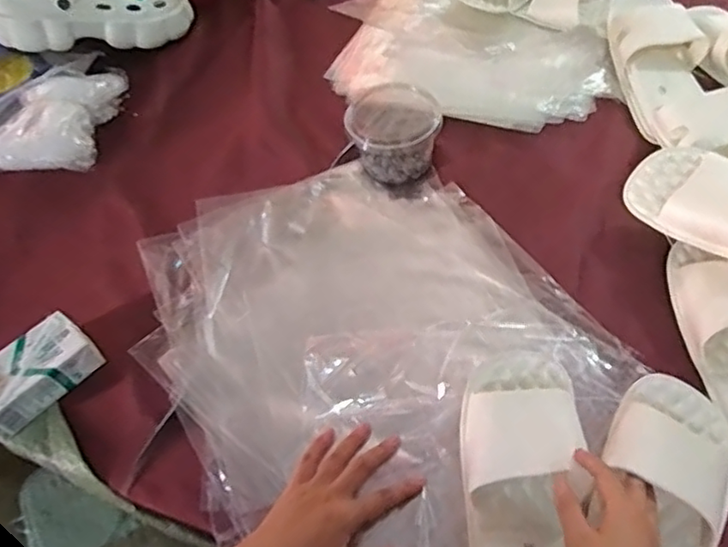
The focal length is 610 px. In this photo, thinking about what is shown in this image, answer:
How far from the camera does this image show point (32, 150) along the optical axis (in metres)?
0.816

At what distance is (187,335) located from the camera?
671 millimetres

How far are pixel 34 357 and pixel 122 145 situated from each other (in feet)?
1.044

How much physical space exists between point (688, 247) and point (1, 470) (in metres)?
0.871

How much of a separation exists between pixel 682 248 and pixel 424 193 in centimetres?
30.7

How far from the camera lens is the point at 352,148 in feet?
2.597

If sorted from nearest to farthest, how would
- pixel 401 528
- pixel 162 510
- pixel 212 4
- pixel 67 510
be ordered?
pixel 401 528, pixel 162 510, pixel 67 510, pixel 212 4

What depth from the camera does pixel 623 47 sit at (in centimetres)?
79.7

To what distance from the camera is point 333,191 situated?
0.763 metres

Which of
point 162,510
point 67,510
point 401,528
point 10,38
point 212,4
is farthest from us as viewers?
point 212,4

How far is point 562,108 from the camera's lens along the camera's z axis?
0.782 m

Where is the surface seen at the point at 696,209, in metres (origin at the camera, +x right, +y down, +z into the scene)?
(0.345, -0.066, 0.602)

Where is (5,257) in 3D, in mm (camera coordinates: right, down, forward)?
(-421, -20, 773)

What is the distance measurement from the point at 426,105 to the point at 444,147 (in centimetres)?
6.7

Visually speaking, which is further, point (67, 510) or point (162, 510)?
point (67, 510)

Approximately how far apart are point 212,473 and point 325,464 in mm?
108

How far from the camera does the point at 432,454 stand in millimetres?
572

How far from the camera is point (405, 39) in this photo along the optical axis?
0.855m

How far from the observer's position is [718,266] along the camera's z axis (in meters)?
0.600

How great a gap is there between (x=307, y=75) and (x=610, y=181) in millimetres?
454

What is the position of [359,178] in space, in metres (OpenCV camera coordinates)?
(-0.004, -0.121, 0.781)

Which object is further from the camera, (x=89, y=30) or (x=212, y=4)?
(x=212, y=4)

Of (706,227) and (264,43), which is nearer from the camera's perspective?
(706,227)
